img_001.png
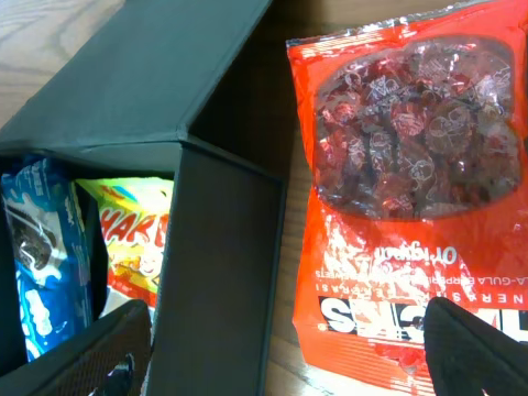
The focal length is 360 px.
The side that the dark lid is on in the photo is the left.
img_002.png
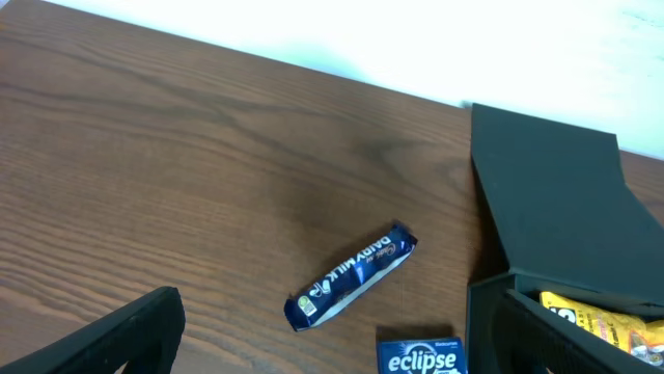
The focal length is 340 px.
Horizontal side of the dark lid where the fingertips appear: left
